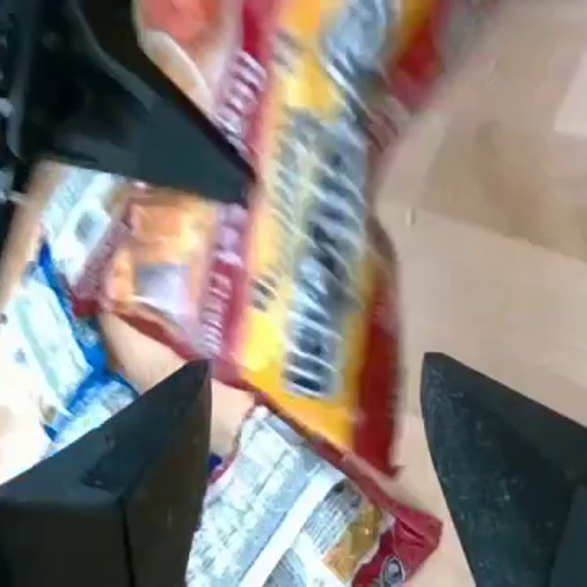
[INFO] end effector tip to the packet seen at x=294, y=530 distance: 0.171 meters.
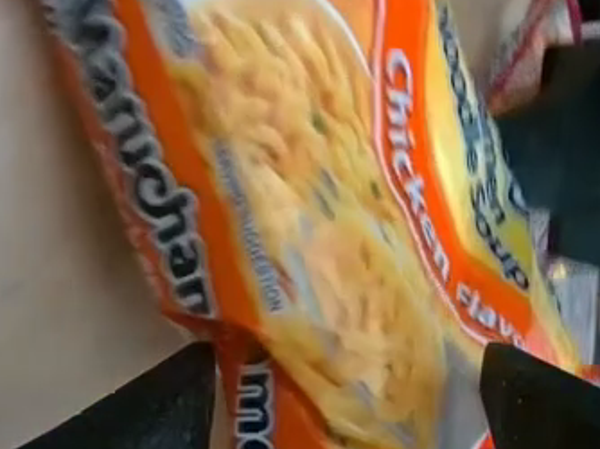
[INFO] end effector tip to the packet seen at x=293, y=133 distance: 0.044 meters.
